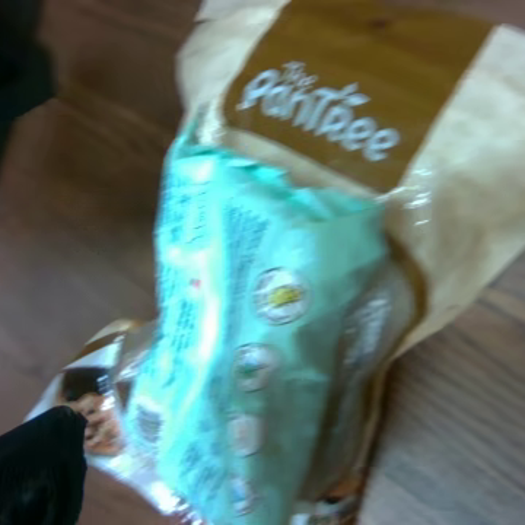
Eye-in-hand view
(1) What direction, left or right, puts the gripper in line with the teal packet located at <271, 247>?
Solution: left
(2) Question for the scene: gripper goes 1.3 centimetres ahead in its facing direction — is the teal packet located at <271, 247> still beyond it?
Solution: yes
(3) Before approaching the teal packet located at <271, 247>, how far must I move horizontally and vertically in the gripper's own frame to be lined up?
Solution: left: 1.4 centimetres, up: 3.0 centimetres
